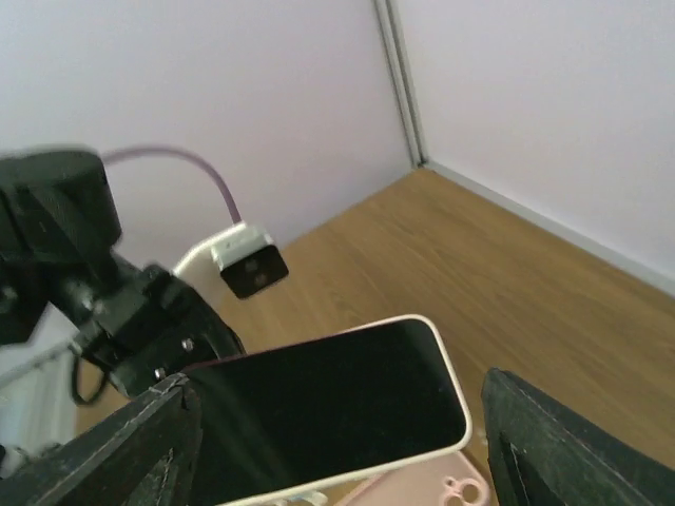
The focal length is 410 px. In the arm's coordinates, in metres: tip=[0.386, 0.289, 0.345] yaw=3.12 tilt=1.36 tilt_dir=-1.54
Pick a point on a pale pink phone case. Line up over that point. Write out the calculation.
Pale pink phone case: pixel (446, 480)
Going straight down, the gripper lands: below the picture
Error right in the picture ≈ 0.010 m
Error up in the picture ≈ 0.107 m
Picture right, in the arm's axes = (cos(yaw), sin(yaw)) = (cos(3.12), sin(3.12)) = (-1.000, 0.022)
Picture up, in the arm's axes = (-sin(yaw), cos(yaw)) = (-0.022, -1.000)
Move = error right × picture right + error up × picture up = 0.010 × (-1.000, 0.022) + 0.107 × (-0.022, -1.000) = (-0.012, -0.107) m
Target = tip + move = (0.386, 0.289) + (-0.012, -0.107) = (0.374, 0.182) m
Length of the move = √((-0.012)² + (-0.107)²) = 0.108 m
Already lined up (within 0.02 m)? 0.108 ≥ 0.02, so no
